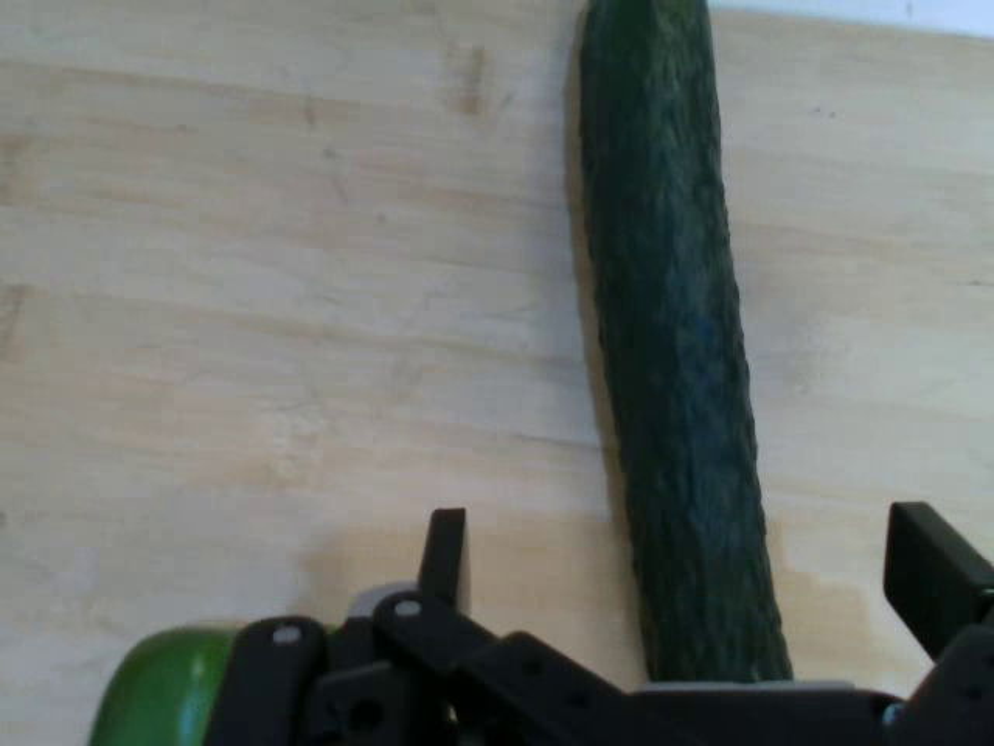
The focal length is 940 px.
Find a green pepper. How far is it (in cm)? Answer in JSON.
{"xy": [157, 703], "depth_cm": 21.0}
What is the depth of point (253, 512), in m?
0.275
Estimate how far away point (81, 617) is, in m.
0.270
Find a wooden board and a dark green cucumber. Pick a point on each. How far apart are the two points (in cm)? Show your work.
Wooden board: pixel (298, 322), depth: about 28.6 cm
Dark green cucumber: pixel (649, 128), depth: about 25.7 cm
Gap in the image plane: about 11.4 cm
Depth gap = 28.6 - 25.7 = 2.9 cm
Straight-line distance = sqrt(gap in the image plane^2 + depth gap^2) = sqrt(11.4^2 + 2.9^2) = 11.8 cm
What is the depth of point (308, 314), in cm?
28.6
